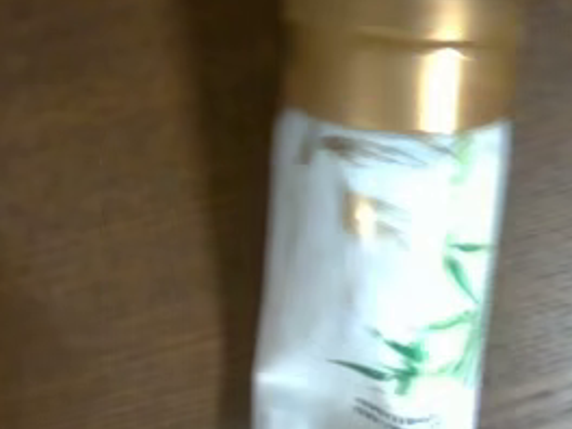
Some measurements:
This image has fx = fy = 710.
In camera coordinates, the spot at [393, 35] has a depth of 13 cm.
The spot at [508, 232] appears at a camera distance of 19 cm.
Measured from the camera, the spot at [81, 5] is 17 cm away.
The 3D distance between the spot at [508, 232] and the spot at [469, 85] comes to 7 cm.
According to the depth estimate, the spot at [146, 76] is 18 cm from the camera.
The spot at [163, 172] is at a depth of 19 cm.
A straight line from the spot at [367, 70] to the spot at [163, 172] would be 7 cm long.
